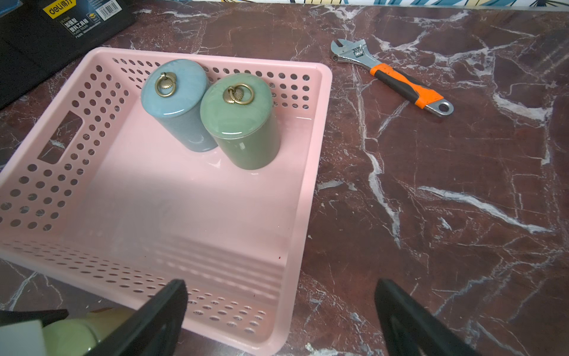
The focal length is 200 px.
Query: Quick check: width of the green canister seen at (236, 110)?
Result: approximately 7.1 centimeters
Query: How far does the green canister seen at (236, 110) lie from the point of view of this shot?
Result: approximately 20.1 centimeters
